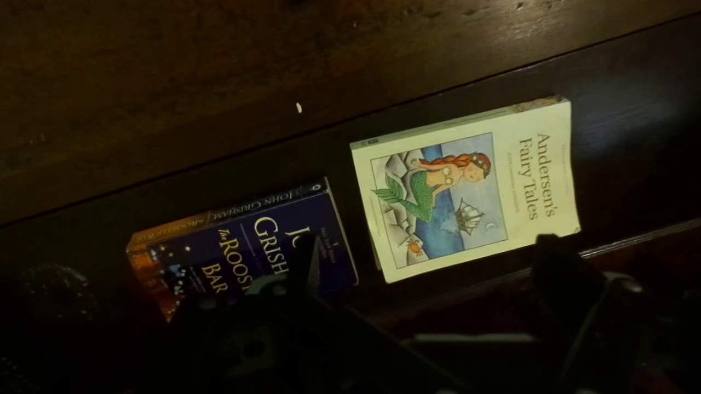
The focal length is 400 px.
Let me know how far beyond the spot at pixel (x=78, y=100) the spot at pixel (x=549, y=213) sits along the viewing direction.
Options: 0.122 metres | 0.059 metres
0.059 metres
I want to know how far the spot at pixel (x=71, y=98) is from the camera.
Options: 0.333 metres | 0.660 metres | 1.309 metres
0.333 metres
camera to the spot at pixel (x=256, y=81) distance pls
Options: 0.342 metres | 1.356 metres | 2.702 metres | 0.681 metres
0.342 metres
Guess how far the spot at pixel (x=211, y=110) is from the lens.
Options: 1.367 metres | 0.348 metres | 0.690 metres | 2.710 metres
0.348 metres
